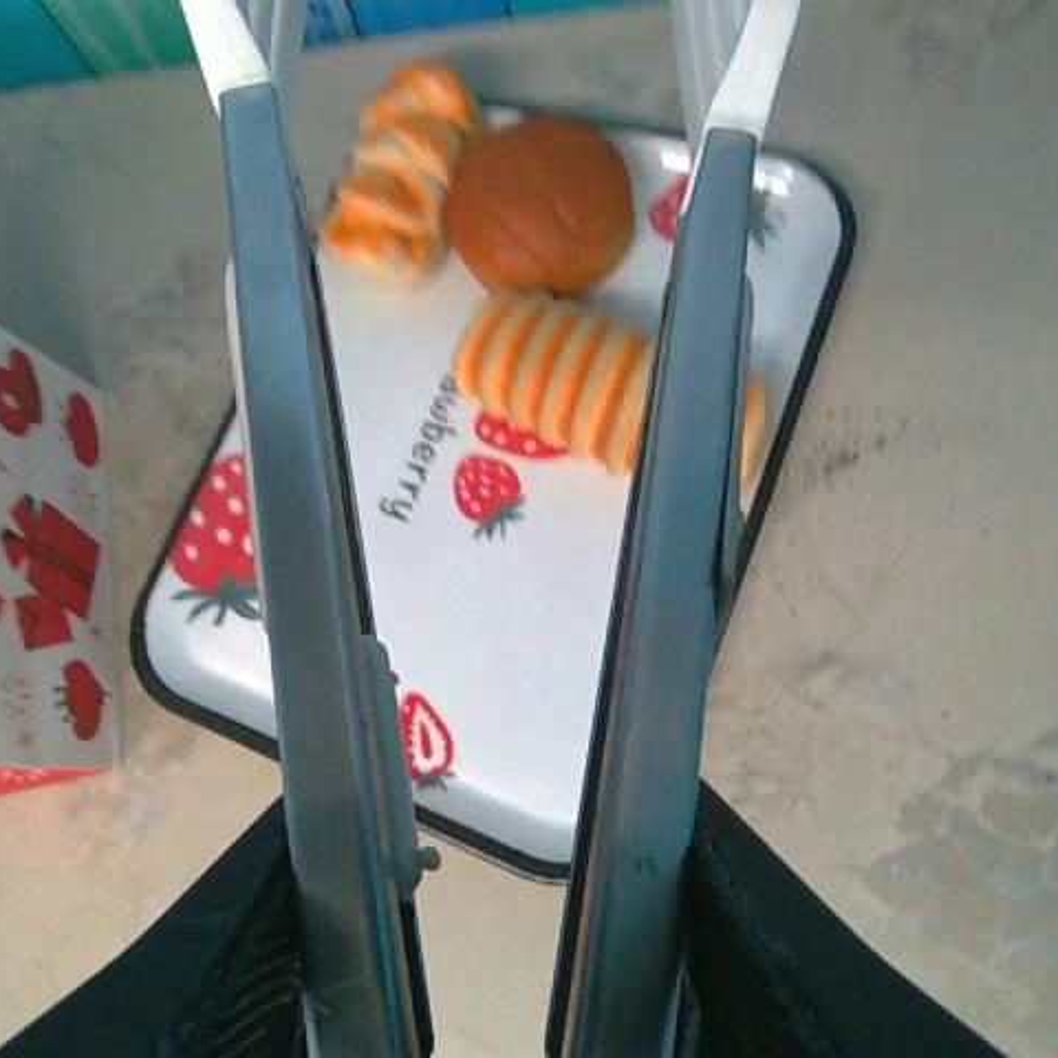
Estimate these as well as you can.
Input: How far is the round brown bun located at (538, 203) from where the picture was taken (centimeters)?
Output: Its depth is about 40.0 cm.
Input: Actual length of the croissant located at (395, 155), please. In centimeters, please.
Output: 11.0 cm, roughly.
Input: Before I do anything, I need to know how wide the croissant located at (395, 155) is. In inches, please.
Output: Best guess: 2.1 in.
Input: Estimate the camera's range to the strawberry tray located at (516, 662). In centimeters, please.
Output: That's 39.1 cm.
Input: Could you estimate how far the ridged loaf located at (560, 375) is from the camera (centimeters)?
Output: 38.1 cm from the camera.
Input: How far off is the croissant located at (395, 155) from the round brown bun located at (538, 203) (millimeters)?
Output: Somewhere around 80 mm.
